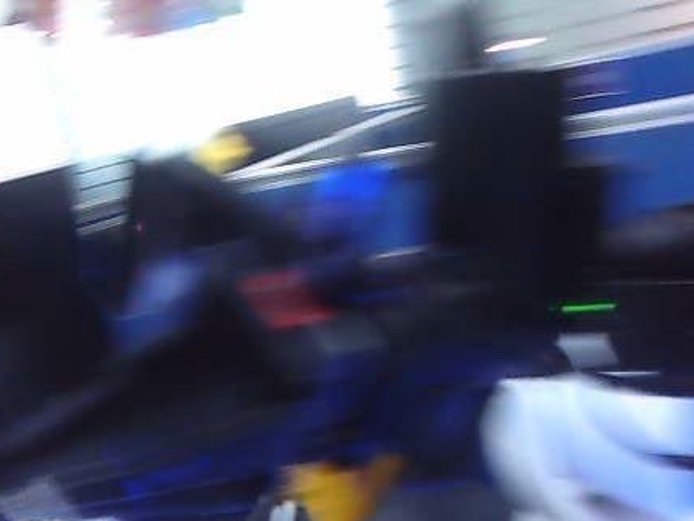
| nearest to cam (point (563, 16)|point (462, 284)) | Point (462, 284). |
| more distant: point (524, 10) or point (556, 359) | Point (524, 10). |
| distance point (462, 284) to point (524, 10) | 2100 millimeters. |
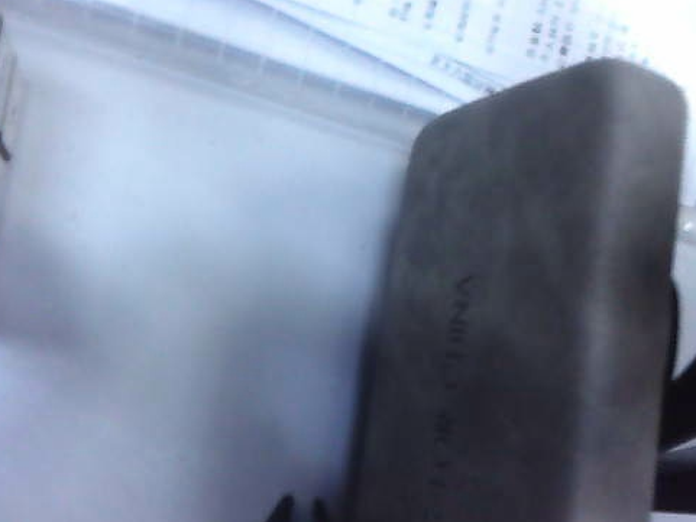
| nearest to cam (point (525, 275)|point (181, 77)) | Point (525, 275). |
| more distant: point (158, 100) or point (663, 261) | Point (158, 100). |
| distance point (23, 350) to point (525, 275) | 108 millimeters. |
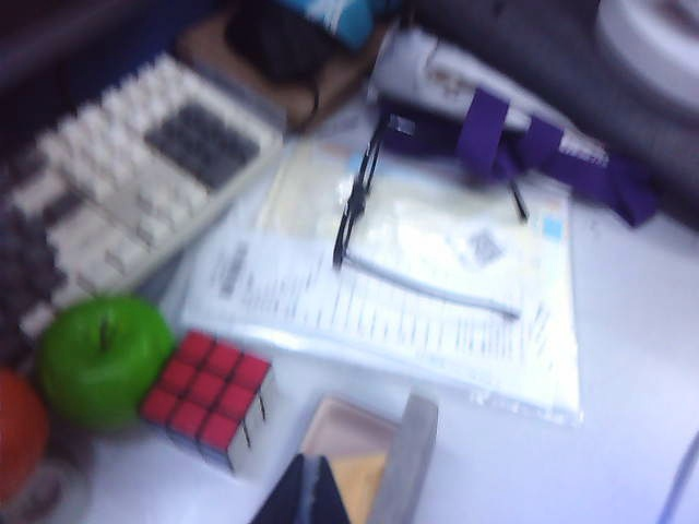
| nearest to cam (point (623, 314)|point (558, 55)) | Point (623, 314). |
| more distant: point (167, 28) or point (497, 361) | Point (167, 28). |
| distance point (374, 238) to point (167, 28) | 301 millimeters. |
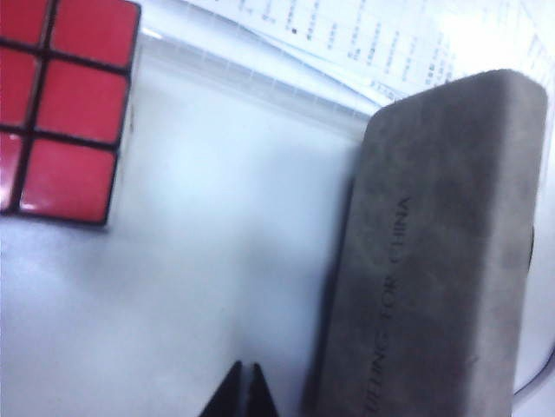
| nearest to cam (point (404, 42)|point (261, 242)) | Point (261, 242). |
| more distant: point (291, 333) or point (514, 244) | Point (291, 333). |
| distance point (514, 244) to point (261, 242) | 94 millimeters. |
